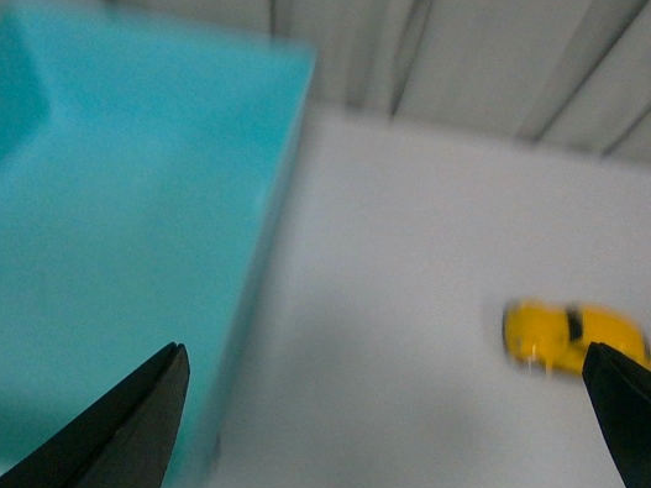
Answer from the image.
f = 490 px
### Robot self-check: advance 7 centimeters in gripper direction; still short of the toy seen at (572,335)? (Use "n/a" if it's out of view.)
yes

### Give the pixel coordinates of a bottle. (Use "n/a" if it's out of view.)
n/a

